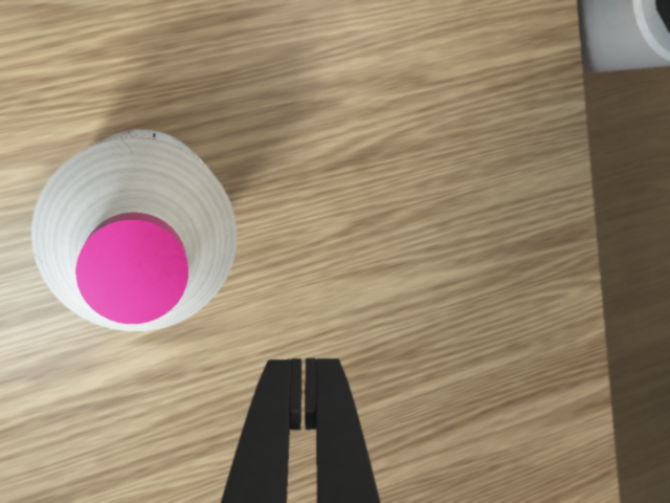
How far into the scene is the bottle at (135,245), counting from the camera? Approximately 16.4 cm.
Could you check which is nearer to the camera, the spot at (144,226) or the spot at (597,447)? The spot at (144,226).
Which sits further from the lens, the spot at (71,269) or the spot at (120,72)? The spot at (120,72).
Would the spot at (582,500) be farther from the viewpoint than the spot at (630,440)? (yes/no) No.
